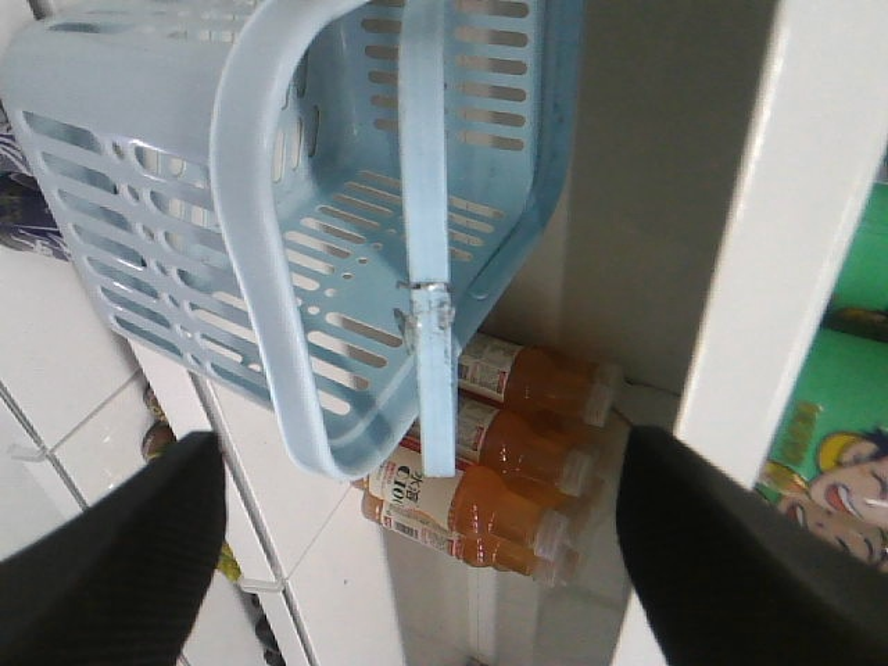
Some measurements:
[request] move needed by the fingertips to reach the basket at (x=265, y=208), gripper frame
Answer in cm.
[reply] Expressed in the hand's own frame, the displacement to the basket at (x=265, y=208) is 4.8 cm left, 2.2 cm up and 10.5 cm forward.
